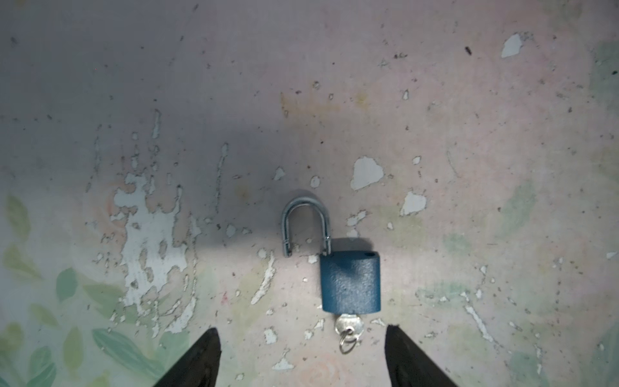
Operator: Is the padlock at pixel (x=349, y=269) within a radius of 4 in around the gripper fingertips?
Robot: Yep
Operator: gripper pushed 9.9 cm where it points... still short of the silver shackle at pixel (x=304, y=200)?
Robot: Nope
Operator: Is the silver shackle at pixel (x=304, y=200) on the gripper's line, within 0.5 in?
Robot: Nope
